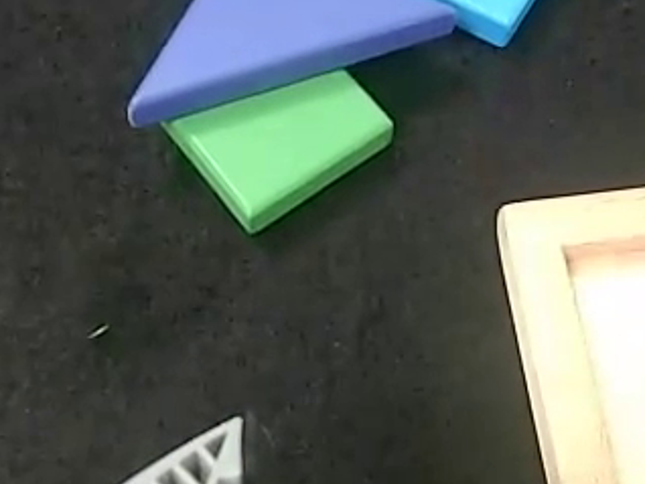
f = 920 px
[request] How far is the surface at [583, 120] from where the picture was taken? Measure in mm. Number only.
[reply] 189
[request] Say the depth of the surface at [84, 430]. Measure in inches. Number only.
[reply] 6.5
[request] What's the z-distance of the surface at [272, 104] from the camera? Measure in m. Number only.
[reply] 0.180
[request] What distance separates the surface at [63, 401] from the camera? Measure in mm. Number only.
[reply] 166
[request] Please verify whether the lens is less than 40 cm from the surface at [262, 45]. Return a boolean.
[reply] true
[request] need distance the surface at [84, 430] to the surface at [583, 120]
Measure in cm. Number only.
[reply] 11.5
